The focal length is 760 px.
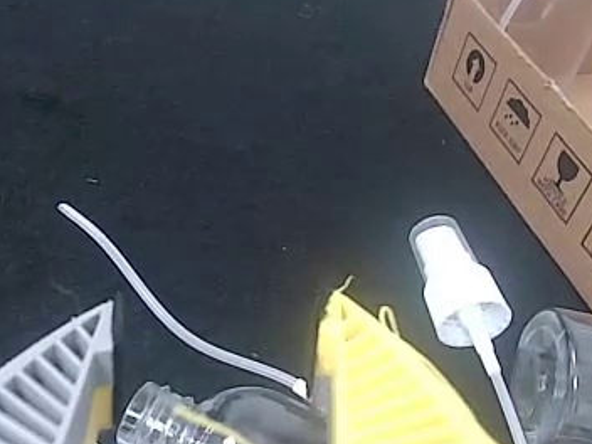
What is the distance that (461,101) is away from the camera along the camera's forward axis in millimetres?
338

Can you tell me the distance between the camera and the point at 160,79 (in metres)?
0.342

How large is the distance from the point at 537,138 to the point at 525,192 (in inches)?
0.93

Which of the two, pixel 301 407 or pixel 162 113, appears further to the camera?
pixel 162 113

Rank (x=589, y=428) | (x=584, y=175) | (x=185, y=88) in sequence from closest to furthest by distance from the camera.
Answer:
(x=589, y=428) → (x=584, y=175) → (x=185, y=88)

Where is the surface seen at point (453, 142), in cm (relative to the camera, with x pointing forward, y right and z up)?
(34.2, 6.8, 3.5)

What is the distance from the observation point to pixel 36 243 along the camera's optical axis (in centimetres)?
26.5

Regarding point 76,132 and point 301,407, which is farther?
point 76,132

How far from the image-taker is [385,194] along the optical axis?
31.2cm

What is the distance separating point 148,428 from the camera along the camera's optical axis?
0.219 metres

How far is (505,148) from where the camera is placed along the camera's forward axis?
318mm

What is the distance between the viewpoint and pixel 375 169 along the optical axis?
1.058 feet

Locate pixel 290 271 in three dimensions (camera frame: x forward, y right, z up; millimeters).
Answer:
(275, -2, -18)

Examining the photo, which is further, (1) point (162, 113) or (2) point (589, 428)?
(1) point (162, 113)

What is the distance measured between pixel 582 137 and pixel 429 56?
12.5 cm

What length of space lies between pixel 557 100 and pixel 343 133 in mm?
88

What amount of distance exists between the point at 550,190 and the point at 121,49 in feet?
0.648

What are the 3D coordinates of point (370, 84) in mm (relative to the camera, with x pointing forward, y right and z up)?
(363, 35, 64)

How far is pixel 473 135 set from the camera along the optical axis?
1.103 feet

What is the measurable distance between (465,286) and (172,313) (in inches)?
3.82

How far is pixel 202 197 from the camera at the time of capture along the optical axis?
0.964 ft

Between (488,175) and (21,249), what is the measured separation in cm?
19.2

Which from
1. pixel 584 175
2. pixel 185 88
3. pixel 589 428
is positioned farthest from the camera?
pixel 185 88
